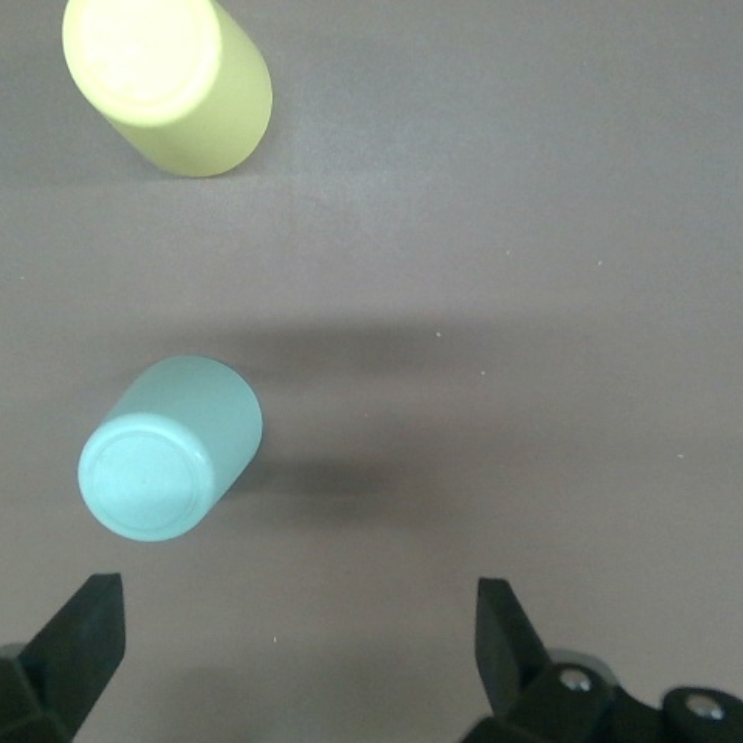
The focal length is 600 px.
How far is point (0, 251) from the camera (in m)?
0.304
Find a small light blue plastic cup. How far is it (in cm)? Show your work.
Location: (178, 437)
Edges: (116, 404), (223, 493)
Size in pixels = √((223 − 116)² + (493 − 404)²) = 139 px
Actual size ≈ 5.9 cm
Depth = focal length × actual size ÷ size in pixels = 600 × 5.9 ÷ 139 = 25.5 cm
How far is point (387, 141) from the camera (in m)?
0.295
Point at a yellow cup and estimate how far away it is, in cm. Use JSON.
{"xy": [172, 70], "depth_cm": 20.9}
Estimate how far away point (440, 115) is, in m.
0.292
